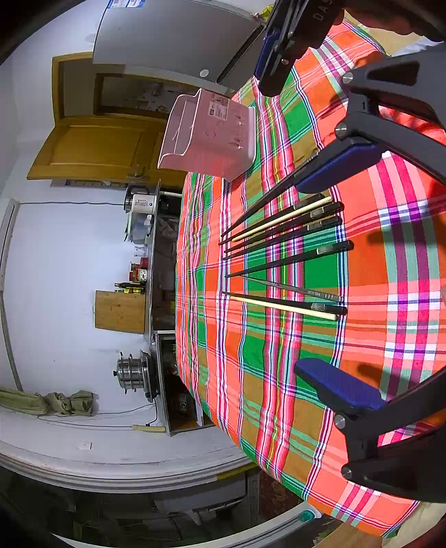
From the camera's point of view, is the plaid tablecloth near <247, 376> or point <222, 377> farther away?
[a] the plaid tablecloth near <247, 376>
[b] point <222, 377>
[b] point <222, 377>
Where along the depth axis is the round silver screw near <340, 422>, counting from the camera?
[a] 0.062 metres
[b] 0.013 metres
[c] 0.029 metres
[a] 0.062 metres
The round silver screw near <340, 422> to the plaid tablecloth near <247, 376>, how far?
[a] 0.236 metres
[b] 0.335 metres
[a] 0.236 metres
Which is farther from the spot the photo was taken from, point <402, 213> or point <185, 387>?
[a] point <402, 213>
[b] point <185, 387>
[b] point <185, 387>
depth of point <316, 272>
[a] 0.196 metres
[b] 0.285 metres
[a] 0.196 metres
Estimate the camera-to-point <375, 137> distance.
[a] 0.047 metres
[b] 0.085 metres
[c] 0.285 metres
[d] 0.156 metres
[a] 0.047 metres
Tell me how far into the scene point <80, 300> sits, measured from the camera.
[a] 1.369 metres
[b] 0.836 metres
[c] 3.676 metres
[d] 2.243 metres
[a] 1.369 metres
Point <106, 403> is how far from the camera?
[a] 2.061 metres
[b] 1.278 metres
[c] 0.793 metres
[b] 1.278 metres
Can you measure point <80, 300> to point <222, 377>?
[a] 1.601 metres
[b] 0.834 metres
[a] 1.601 metres
